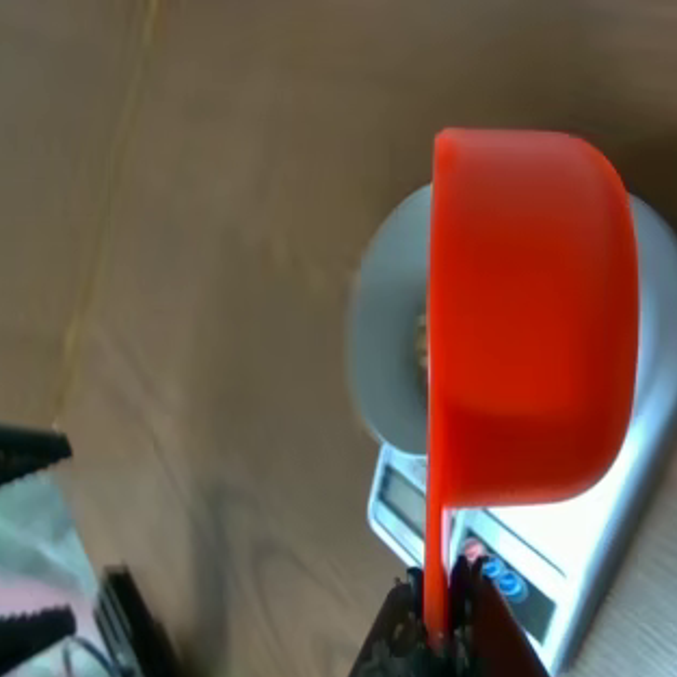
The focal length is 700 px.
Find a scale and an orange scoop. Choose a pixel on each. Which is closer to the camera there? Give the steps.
Scale: pixel (548, 543), depth ~ 31.6 cm
Orange scoop: pixel (533, 245), depth ~ 9.2 cm
Comparison: 9.2 < 31.6
Closer to the camera: orange scoop
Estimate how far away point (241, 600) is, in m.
0.56
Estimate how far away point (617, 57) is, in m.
0.34
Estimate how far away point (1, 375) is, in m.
0.94
